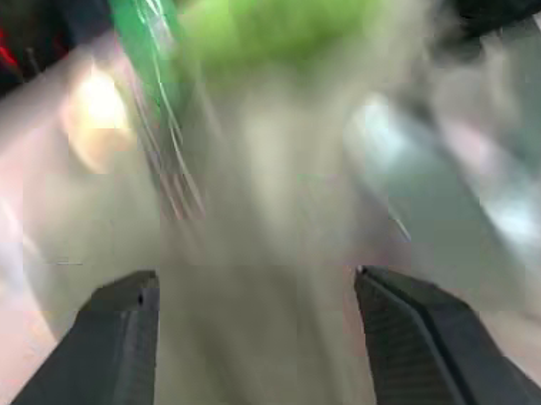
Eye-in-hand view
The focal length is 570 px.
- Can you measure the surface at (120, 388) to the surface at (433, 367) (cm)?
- Roughly 3.8 centimeters in a straight line.
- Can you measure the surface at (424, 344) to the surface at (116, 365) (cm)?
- Roughly 3.9 centimeters in a straight line.
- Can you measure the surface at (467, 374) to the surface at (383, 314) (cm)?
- Roughly 2.3 centimeters in a straight line.
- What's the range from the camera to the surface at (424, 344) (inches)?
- It's 2.9 inches away.
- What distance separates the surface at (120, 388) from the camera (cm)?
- The camera is 6.3 centimeters from the surface at (120, 388).
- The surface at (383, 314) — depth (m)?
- 0.090 meters.
